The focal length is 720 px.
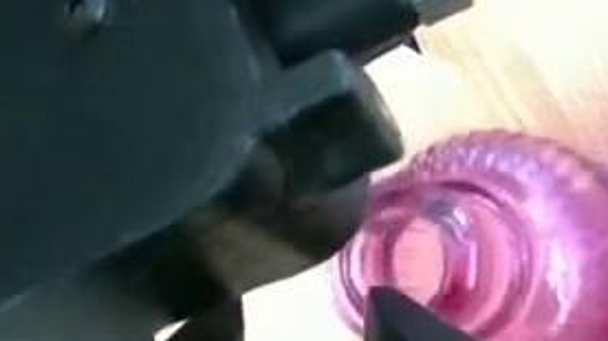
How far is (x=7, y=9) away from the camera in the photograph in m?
0.073

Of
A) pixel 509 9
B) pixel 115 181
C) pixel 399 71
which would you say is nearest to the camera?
pixel 115 181

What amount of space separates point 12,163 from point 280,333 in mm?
290

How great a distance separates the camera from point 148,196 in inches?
2.58

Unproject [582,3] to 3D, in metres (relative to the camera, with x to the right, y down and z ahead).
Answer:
(0.089, -0.054, 0.242)

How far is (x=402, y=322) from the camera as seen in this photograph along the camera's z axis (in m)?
0.091

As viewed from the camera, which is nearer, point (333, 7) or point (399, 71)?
point (333, 7)

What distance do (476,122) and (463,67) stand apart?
21 millimetres

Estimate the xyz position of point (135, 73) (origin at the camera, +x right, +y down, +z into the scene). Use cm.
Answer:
(-1.6, -0.9, 6.7)

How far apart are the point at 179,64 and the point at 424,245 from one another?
0.310 feet

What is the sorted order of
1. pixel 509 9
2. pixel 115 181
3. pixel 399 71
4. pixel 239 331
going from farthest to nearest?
pixel 399 71 > pixel 509 9 > pixel 239 331 > pixel 115 181

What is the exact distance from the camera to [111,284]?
73 mm

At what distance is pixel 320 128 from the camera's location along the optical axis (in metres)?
0.071

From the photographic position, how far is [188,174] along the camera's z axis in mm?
64

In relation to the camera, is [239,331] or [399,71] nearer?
[239,331]

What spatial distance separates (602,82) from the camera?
235 millimetres

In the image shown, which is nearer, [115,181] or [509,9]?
[115,181]

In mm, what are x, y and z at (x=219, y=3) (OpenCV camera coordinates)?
(-8, -15, 65)

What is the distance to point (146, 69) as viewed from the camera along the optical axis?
6.7cm

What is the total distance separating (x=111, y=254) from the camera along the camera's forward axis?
0.067 m

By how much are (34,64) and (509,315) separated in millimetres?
110

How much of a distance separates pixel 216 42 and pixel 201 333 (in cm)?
3.8
